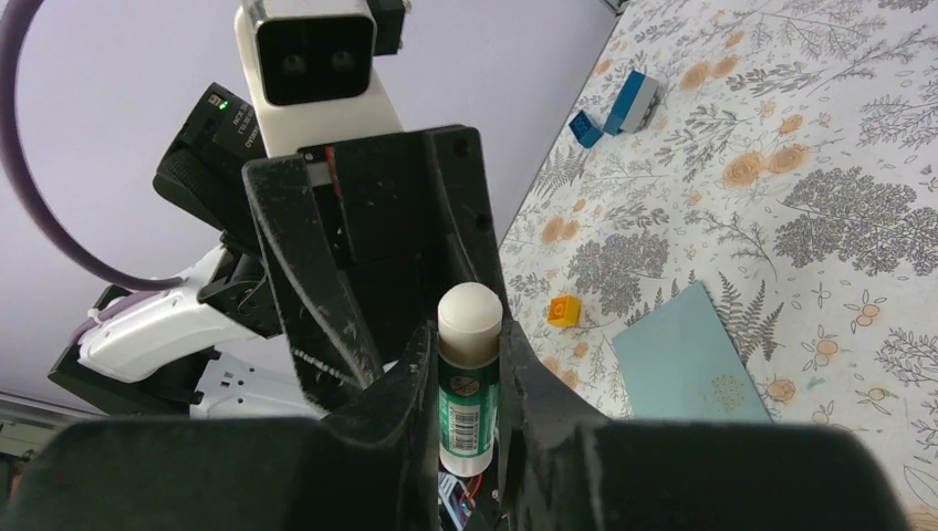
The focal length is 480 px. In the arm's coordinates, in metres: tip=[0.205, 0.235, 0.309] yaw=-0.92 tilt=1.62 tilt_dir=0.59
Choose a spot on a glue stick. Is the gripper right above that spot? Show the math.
Glue stick: at (470, 304)
Spot straight below the gripper: (892, 516)
Error right in the picture ~ 0.019 m (measured parallel to the ground, though from here the point appears left of the landing spot)
Error up in the picture ~ -0.010 m (measured parallel to the ground, though from here the point appears above the landing spot)
Picture right, in the arm's axes = (cos(yaw), sin(yaw)) = (cos(-0.92), sin(-0.92)) = (0.606, -0.796)
Picture up, in the arm's axes = (-sin(yaw), cos(yaw)) = (0.796, 0.606)
Move = error right * picture right + error up * picture up = 0.019 * (0.606, -0.796) + (-0.010) * (0.796, 0.606) = (0.004, -0.021) m
Goal = tip + move = (0.205, 0.235) + (0.004, -0.021) = (0.209, 0.214) m
Distance to move = sqrt(0.004**2 + (-0.021)**2) = 0.021 m
Lined up (within 0.02 m)? 0.021 >= 0.02, so no
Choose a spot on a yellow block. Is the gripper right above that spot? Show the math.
Yellow block: at (564, 304)
Spot straight below the gripper: (892, 516)
Error right in the picture ~ -0.194 m
Error up in the picture ~ 0.281 m
Picture right, in the arm's axes = (cos(yaw), sin(yaw)) = (cos(-0.92), sin(-0.92)) = (0.606, -0.796)
Picture up, in the arm's axes = (-sin(yaw), cos(yaw)) = (0.796, 0.606)
Move = error right * picture right + error up * picture up = -0.194 * (0.606, -0.796) + 0.281 * (0.796, 0.606) = (0.106, 0.325) m
Goal = tip + move = (0.205, 0.235) + (0.106, 0.325) = (0.311, 0.560) m
Distance to move = sqrt(0.106**2 + 0.325**2) = 0.342 m
Lined up (within 0.02 m)? 0.342 >= 0.02, so no
